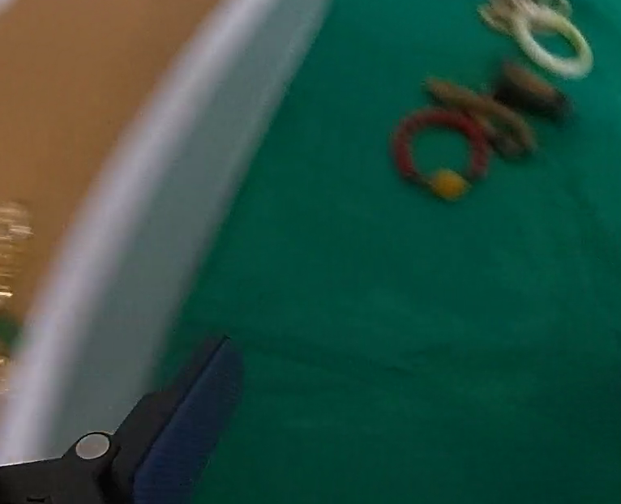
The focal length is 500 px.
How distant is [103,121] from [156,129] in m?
0.159

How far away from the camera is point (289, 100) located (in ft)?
1.110

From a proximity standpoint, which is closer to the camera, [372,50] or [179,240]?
[179,240]

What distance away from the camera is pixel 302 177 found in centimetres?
30.8

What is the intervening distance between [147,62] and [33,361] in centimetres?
27.3

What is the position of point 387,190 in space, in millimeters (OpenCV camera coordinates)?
(48, -39, 306)

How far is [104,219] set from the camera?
168 millimetres

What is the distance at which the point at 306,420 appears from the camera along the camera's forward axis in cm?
24.2

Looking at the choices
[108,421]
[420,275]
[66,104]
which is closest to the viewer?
[108,421]

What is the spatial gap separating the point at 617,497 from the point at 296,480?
178 millimetres

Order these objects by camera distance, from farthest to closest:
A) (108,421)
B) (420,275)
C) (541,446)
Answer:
(420,275) > (541,446) > (108,421)

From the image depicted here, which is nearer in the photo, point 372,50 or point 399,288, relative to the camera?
point 399,288

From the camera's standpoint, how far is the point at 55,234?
275 millimetres

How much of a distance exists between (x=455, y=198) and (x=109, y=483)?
271 mm

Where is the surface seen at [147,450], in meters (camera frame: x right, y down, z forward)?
(-0.030, 0.035, 0.080)

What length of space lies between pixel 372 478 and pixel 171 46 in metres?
0.329

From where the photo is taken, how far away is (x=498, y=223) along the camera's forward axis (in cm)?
29.7

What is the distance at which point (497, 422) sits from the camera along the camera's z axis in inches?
9.48

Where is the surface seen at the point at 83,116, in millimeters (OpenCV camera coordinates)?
(-165, -89, 319)

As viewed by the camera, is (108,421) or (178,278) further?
(178,278)

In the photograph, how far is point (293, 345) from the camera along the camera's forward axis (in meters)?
0.259

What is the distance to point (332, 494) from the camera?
225 millimetres

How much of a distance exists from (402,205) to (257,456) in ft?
0.559
